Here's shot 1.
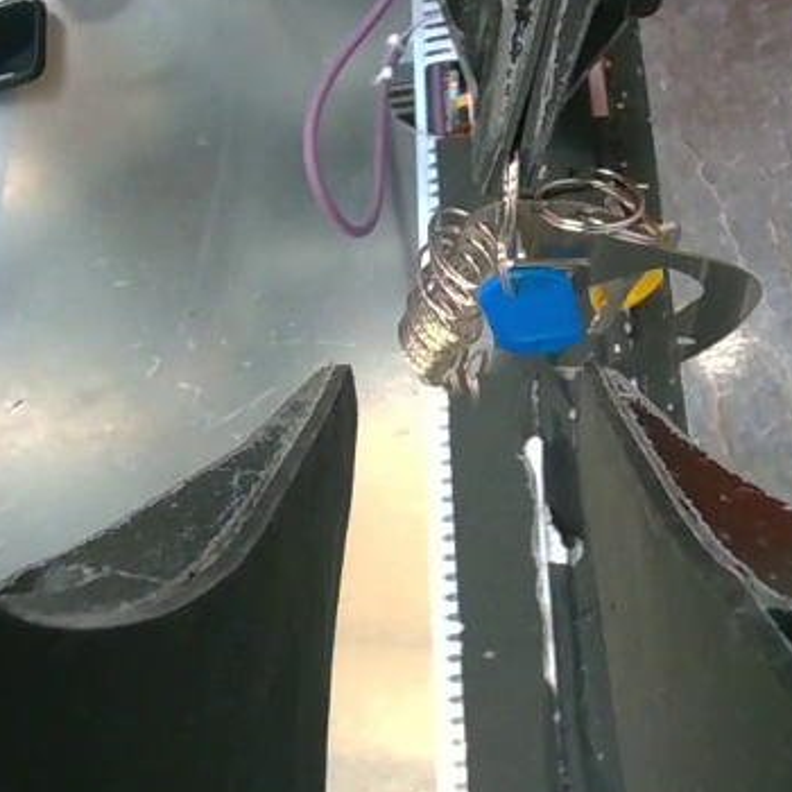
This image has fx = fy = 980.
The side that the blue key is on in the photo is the right.
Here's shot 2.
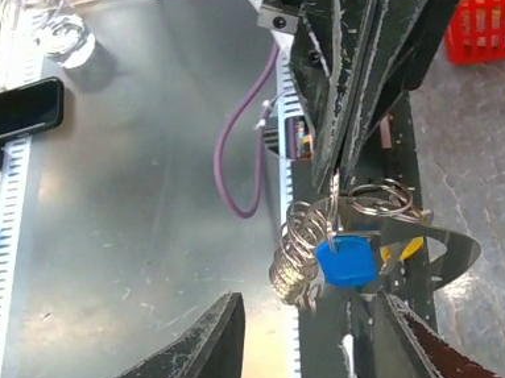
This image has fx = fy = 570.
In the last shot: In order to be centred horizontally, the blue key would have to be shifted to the left.
